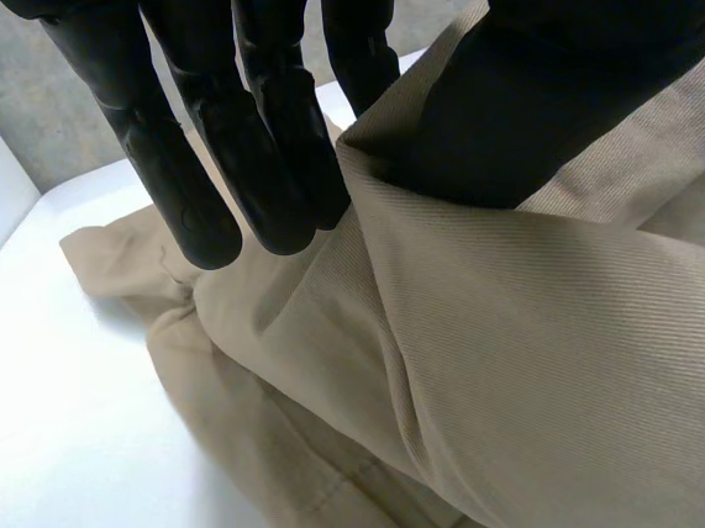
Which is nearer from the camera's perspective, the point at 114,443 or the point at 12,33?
the point at 114,443

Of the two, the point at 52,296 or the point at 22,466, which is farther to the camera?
the point at 52,296

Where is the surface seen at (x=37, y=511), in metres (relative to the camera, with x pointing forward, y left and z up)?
(0.225, 0.149, -0.117)

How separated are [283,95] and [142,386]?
0.688ft

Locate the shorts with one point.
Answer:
(536, 365)

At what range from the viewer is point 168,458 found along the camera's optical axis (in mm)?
228

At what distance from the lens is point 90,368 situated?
1.000ft

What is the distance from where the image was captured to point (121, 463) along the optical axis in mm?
234

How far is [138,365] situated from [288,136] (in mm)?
217

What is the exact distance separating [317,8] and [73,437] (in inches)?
25.07

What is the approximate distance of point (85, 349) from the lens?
0.323 metres

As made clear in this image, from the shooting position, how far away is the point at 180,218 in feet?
0.377

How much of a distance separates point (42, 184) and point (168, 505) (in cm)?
66.0

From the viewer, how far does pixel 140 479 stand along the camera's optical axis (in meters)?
0.224

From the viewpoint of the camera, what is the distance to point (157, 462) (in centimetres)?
22.8

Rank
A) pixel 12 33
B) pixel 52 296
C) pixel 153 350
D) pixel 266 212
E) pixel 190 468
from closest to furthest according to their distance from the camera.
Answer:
pixel 266 212 < pixel 190 468 < pixel 153 350 < pixel 52 296 < pixel 12 33

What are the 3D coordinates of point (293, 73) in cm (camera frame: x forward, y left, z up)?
(13.4, 1.7, 5.3)

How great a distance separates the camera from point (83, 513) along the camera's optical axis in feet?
0.711
